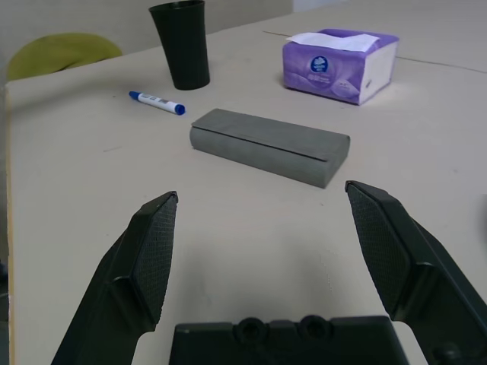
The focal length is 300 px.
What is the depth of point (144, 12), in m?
1.052
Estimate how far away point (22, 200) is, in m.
0.294
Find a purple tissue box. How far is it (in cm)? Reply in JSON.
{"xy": [351, 76], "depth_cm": 36.5}
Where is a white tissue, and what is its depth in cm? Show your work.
Pixel: (361, 42)
Edges: (290, 40), (373, 43)
Apparent size = sqrt((373 - 290)**2 + (43 - 40)**2) = 83 px
Actual size ~ 10.6 cm
Distance = focal length * actual size / apparent size = 300 * 10.6 / 83 = 38.3 cm
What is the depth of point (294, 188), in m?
0.264
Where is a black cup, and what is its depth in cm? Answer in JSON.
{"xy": [179, 20], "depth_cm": 41.5}
